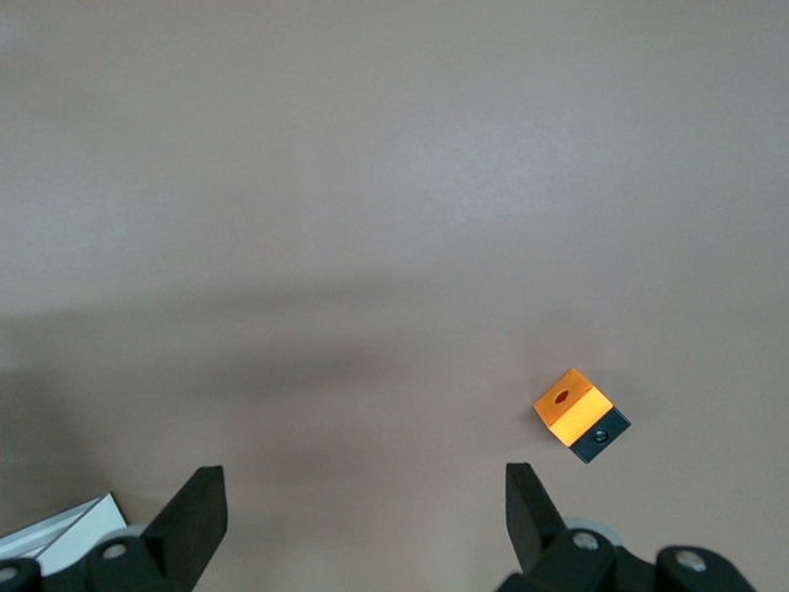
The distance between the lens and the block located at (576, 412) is 54.2 cm.
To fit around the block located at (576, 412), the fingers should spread 9.0 cm.
